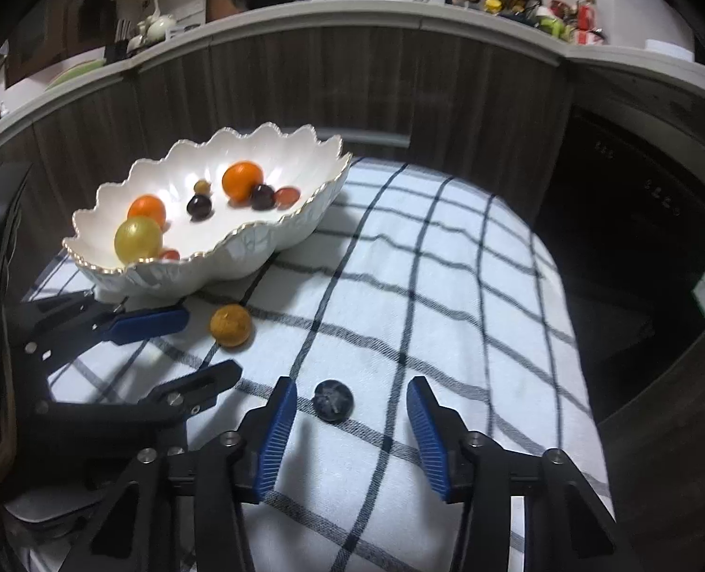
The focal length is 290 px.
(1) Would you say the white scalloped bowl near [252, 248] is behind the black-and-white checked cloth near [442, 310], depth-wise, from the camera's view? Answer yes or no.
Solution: No
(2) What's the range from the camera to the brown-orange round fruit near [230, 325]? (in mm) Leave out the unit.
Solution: 163
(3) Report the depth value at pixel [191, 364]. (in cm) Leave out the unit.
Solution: 16.2
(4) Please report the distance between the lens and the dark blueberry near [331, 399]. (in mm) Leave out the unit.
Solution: 136
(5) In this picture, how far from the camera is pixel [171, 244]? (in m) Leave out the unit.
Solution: 0.245
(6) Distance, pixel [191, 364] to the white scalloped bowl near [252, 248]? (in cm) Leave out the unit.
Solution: 8.4
